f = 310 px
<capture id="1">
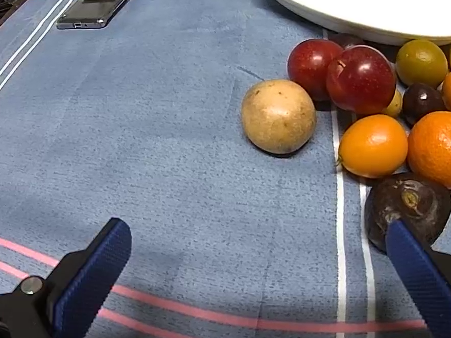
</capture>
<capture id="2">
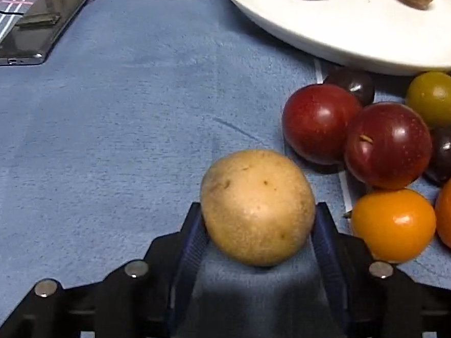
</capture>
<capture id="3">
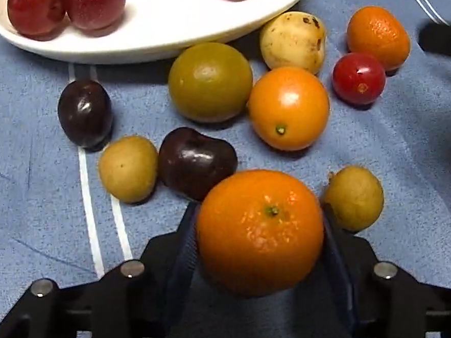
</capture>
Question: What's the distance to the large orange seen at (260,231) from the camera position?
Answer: 91mm

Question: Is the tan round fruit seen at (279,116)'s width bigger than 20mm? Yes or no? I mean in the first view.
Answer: Yes

